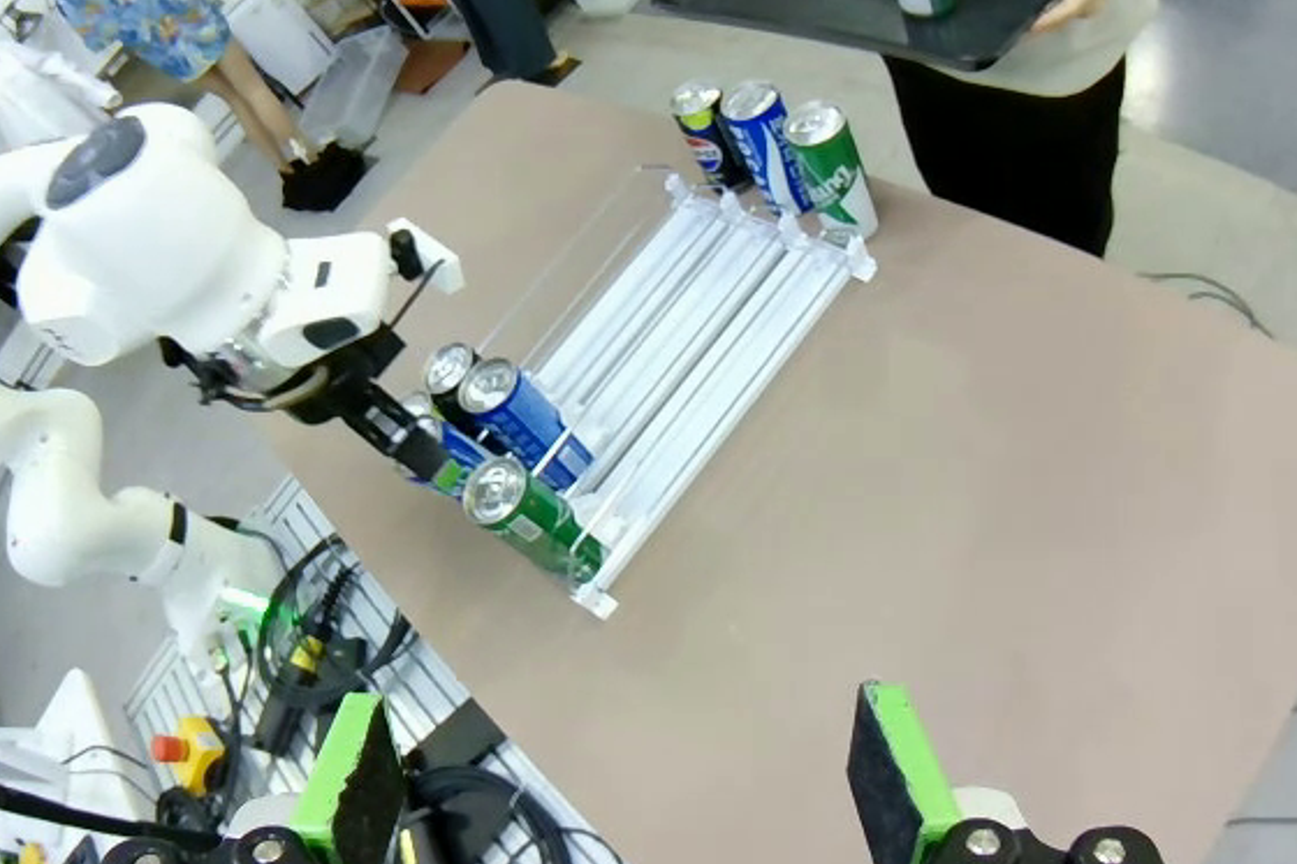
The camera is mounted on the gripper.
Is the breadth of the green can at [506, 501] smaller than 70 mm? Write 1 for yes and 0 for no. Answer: 1
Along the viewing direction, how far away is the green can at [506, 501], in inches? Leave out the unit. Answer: 22.6
